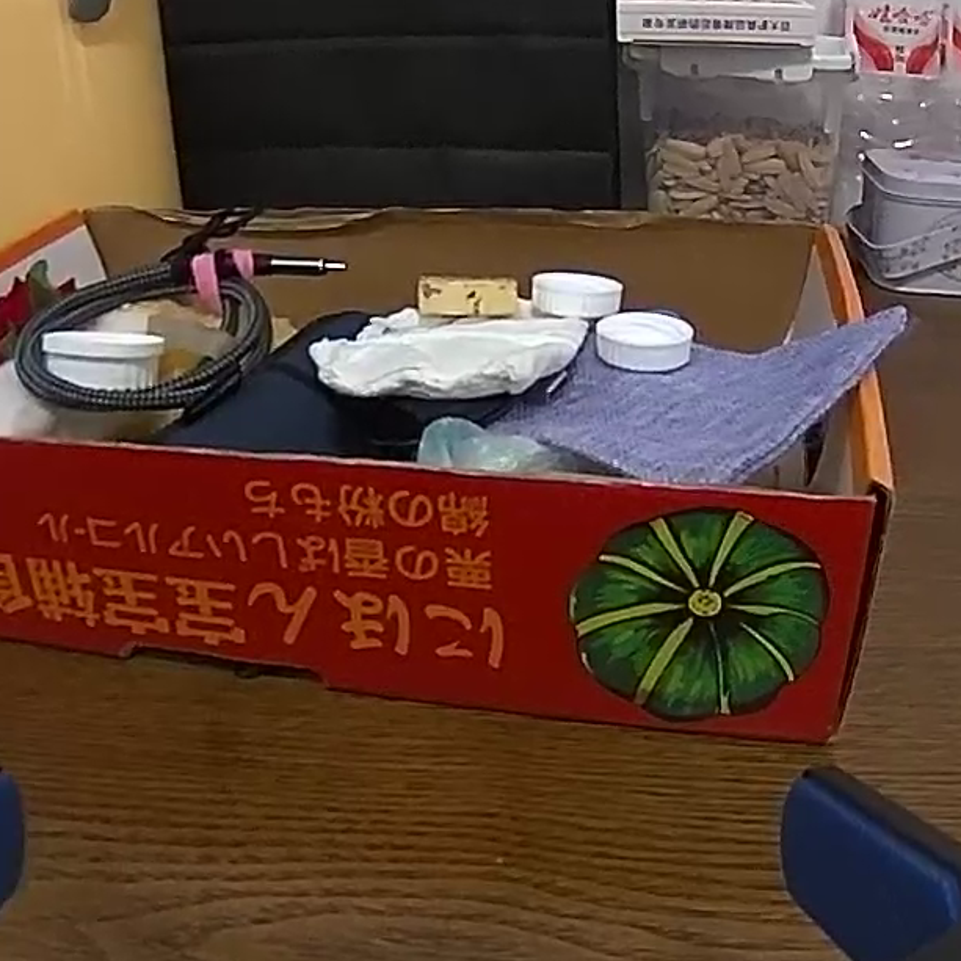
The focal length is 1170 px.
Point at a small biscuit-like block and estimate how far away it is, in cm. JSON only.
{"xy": [444, 292], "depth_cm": 37.0}
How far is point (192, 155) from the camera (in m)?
0.649
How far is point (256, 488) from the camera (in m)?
0.276
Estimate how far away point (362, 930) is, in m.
0.234
